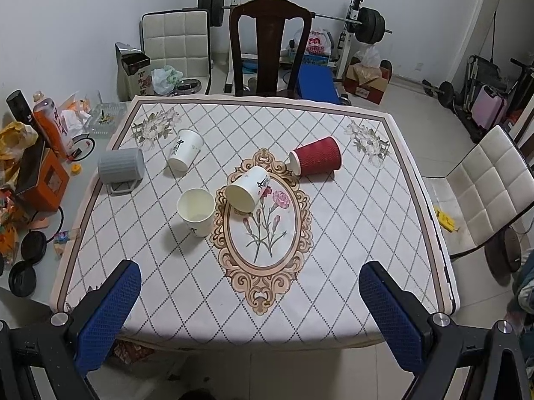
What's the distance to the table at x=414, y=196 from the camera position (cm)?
61.8 cm

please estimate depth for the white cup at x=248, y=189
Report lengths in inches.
20.7 in

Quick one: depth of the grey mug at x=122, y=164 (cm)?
55.1 cm

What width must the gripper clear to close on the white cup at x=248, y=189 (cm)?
6.2 cm

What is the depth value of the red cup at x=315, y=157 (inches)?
23.5 in

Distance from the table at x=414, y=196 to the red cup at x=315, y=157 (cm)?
31.1 cm

